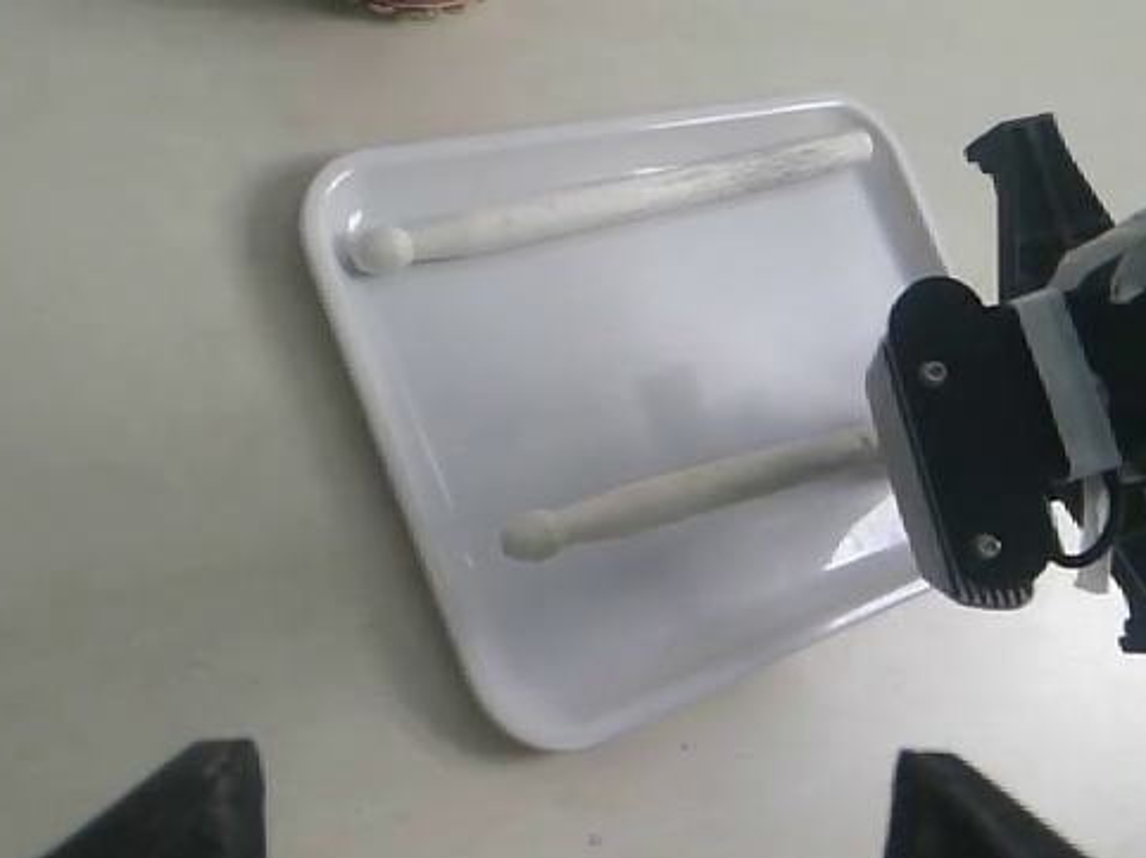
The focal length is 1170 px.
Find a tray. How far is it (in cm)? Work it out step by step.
Location: (564, 369)
Opposite edges: (575, 126), (773, 659)
Span in the image = sqrt((773 - 575)^2 + (659 - 126)^2) = 569 px
Actual span ≈ 19.7 cm
Distance = focal length * actual span / span in the image = 1170 * 19.7 / 569 = 40.5 cm
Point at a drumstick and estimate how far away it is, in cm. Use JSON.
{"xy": [643, 196], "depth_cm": 41.5}
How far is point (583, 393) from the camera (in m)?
0.388
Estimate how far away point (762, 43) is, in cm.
47.4
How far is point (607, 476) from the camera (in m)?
0.384
